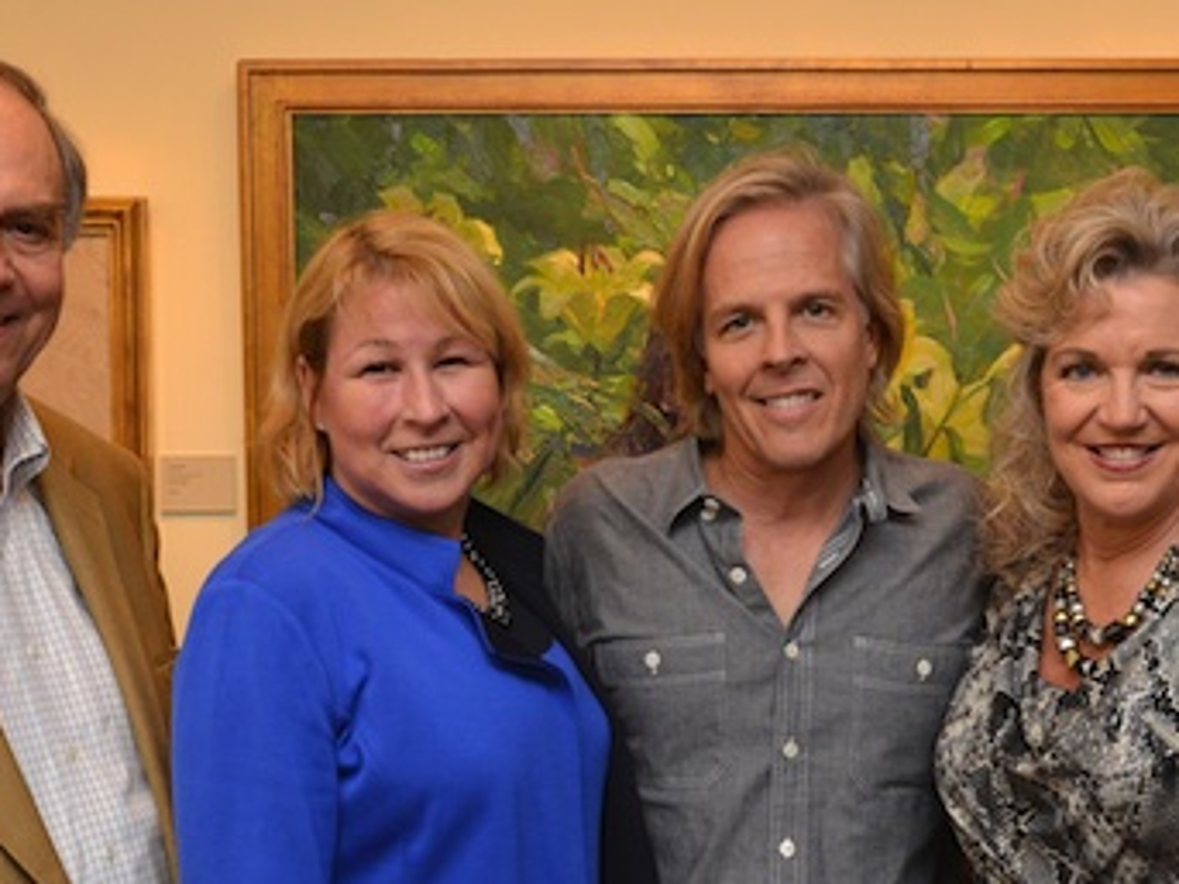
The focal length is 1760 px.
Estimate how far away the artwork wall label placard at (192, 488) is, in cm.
325.6
